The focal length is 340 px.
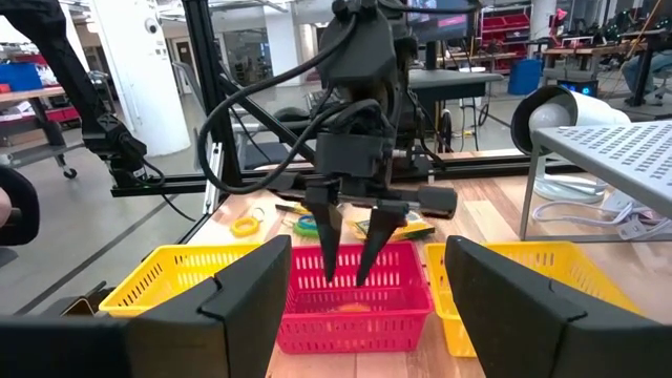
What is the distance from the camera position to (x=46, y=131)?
3299 millimetres

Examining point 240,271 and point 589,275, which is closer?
point 240,271

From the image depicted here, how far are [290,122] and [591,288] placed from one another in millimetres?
867

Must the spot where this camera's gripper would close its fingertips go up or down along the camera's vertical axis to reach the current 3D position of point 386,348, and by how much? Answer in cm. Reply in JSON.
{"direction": "down", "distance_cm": 12.4}

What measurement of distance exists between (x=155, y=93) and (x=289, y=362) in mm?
3863

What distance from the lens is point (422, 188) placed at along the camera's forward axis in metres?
0.30

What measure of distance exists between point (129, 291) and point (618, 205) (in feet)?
2.07

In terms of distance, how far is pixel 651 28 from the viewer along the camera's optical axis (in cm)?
356.9

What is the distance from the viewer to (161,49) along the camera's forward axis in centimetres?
340.3

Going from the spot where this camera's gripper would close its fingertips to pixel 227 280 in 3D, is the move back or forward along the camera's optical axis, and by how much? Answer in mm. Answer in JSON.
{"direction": "back", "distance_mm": 37}

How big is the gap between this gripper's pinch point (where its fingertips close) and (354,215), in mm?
466

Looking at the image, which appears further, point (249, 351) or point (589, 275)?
point (589, 275)

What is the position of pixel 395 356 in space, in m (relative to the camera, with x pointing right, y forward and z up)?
(0.054, 0.308, -0.151)

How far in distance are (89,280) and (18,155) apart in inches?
83.91

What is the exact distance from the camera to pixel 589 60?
4.21 m

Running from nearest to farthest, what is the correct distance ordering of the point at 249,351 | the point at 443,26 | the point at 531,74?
the point at 249,351, the point at 443,26, the point at 531,74

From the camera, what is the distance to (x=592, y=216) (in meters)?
0.50

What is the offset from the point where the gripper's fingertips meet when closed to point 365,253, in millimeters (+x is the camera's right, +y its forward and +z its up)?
(17, 201, -39)

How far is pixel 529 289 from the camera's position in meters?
0.07

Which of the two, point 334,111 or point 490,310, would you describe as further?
point 334,111

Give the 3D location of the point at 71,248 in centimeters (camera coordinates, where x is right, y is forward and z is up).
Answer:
(-178.6, 228.3, -39.5)

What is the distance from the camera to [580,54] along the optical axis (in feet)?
13.71

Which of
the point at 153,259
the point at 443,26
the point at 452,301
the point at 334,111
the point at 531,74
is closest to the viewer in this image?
the point at 334,111

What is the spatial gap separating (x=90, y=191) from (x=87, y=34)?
6.315 ft

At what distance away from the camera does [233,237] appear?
54.0cm

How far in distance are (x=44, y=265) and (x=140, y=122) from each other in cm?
189.7

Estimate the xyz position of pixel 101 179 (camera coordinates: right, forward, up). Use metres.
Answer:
(-2.509, 3.613, 0.116)
